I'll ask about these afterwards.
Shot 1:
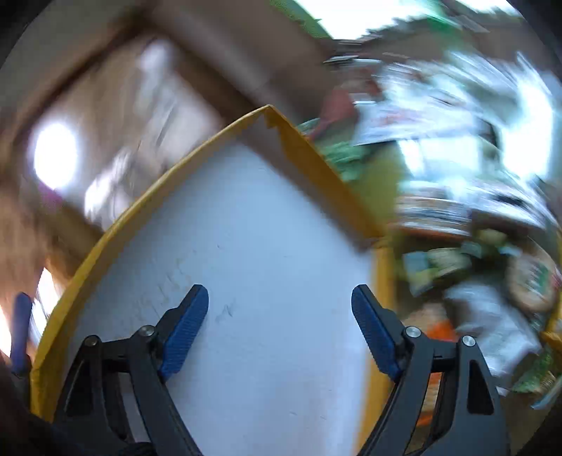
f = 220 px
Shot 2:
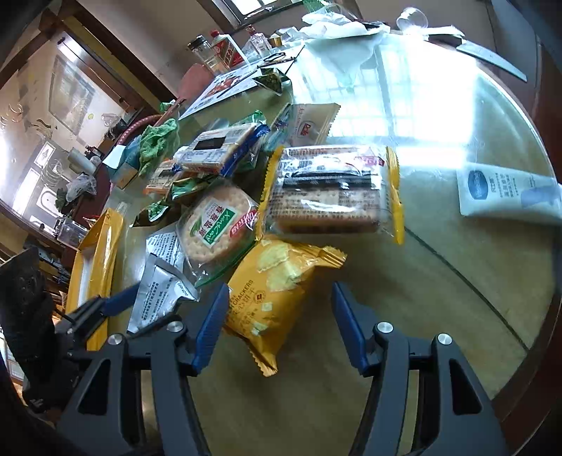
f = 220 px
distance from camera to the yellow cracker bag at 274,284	11.8 cm
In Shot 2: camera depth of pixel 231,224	17.0 cm
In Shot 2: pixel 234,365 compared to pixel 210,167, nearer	Pixel 234,365
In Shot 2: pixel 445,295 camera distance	11.3 cm
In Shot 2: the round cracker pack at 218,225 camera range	17.7 cm
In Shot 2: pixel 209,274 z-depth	15.9 cm
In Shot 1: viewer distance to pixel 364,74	54.2 cm
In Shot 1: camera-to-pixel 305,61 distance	125.1 cm
